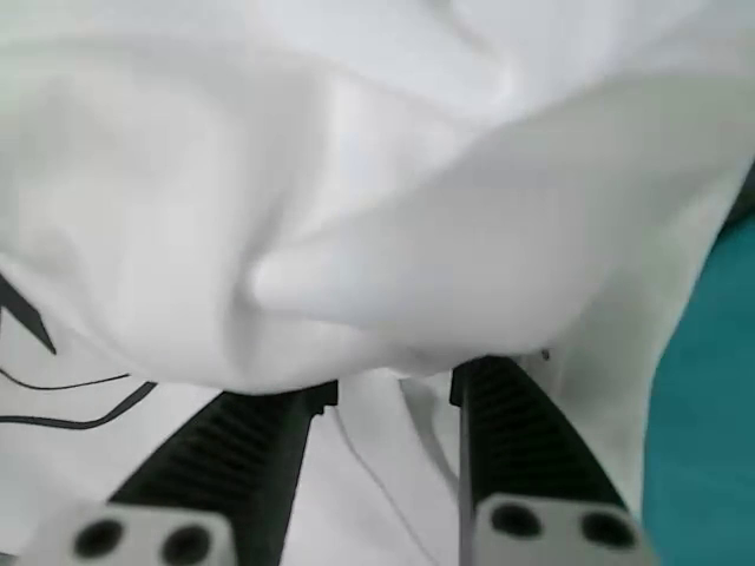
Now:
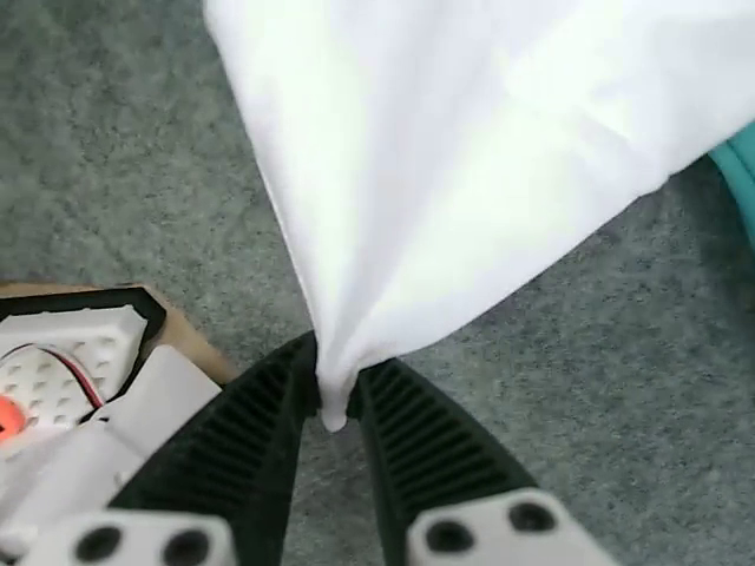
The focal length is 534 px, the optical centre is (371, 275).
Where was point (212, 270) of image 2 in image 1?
out of view
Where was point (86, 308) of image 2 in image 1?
out of view
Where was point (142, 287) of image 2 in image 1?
out of view
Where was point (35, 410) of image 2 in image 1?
out of view
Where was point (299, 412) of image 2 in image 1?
on the gripper
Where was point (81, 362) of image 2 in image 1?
out of view
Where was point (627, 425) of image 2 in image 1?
out of view
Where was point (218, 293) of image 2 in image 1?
out of view
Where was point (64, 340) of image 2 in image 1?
out of view
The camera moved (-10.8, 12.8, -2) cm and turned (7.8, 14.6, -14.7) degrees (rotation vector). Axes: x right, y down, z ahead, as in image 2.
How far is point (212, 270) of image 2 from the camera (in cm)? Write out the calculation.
Match in image 1: out of view, so can't triangulate
Estimated depth ≈ 19.0 cm
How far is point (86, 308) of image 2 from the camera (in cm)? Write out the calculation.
Match in image 1: out of view, so can't triangulate
Estimated depth ≈ 19.0 cm
